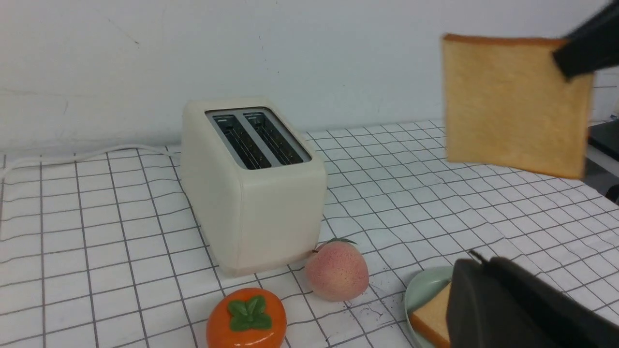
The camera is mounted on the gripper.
Work out how far the point at (444, 250) is from the camera's viewpoint. (in centimetres) A rough figure will do.
Answer: 72
Does the gap between the lens and the point at (33, 235) exceed 25 cm?
Answer: yes
the depth at the point at (381, 73), in centimetres? A rough figure will do.
Answer: 89
